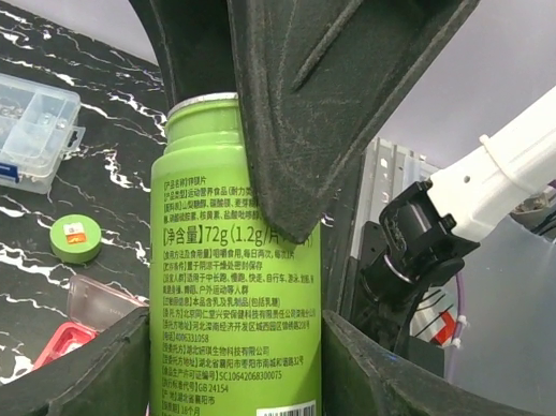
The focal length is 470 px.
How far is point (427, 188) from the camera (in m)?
0.440
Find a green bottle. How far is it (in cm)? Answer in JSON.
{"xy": [235, 406], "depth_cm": 11.4}
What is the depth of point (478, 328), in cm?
56.6
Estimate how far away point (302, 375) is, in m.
0.122
